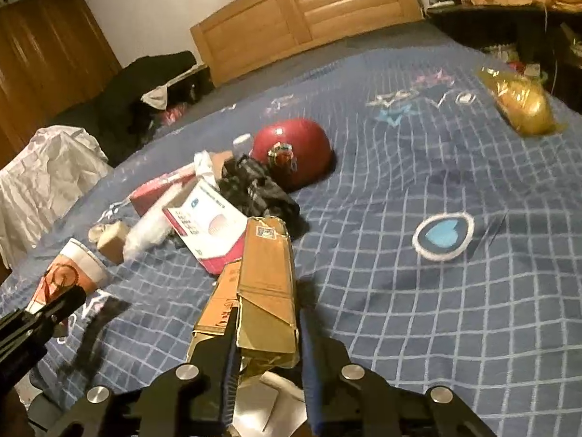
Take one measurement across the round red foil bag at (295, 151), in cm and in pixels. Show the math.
Actual size ~ 7.1 cm
Edge pixels: (270, 125), (320, 177)
Size in the image = sqrt((320 - 270)**2 + (177 - 125)**2) = 72 px
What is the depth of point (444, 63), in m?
0.425
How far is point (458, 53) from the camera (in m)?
0.467
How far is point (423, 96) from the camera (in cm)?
32.4
